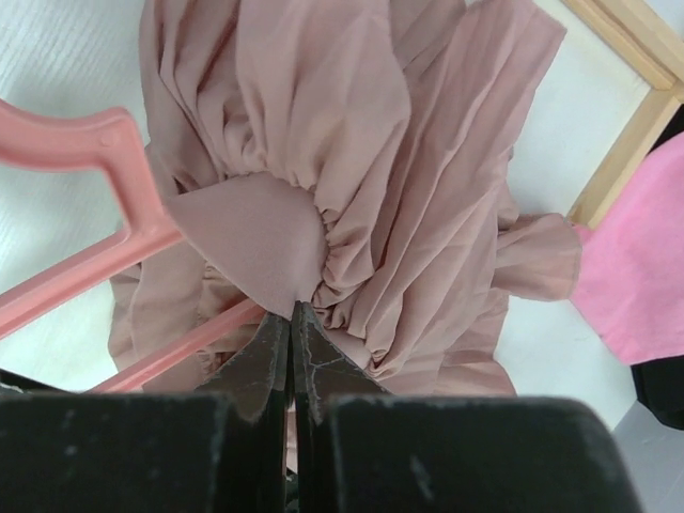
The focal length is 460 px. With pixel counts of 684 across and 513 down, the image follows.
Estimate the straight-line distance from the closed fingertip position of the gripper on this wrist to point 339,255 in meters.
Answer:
0.050

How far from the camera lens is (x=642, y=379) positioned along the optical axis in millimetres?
530

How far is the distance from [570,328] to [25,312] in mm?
479

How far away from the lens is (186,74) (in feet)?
0.611

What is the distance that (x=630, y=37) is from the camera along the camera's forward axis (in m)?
0.383

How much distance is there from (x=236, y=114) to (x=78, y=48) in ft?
0.520

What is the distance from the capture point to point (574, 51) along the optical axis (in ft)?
1.274

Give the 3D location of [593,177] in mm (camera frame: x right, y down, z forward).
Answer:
(222, -70, 433)

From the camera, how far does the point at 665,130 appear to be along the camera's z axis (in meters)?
0.428

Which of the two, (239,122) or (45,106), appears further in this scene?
(45,106)

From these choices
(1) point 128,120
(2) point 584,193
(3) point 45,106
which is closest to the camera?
(1) point 128,120

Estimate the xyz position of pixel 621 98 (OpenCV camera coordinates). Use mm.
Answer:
(238, -135, 419)

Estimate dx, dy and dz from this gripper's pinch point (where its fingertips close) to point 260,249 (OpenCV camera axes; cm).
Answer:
(-1.4, -2.0, 2.3)

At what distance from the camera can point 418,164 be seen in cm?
21.6

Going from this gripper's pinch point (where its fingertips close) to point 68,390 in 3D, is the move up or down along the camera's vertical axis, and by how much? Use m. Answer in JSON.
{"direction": "down", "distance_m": 0.085}

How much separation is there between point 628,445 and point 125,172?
659 mm

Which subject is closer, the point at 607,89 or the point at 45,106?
the point at 45,106

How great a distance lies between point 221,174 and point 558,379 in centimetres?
44.6

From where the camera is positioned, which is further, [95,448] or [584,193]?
[584,193]

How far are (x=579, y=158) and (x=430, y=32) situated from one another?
0.257 meters

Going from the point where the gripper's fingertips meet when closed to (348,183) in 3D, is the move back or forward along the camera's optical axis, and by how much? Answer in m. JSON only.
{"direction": "forward", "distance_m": 0.038}

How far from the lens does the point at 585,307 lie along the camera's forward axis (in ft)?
1.567

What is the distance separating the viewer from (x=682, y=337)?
18.37 inches

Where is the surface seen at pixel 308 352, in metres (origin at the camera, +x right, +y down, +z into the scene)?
(-0.007, 0.021, 0.099)

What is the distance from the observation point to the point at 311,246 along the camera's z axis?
7.33 inches

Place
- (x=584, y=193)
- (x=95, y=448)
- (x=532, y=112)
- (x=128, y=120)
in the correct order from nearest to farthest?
(x=95, y=448) → (x=128, y=120) → (x=532, y=112) → (x=584, y=193)

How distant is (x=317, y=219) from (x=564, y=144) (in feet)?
1.013
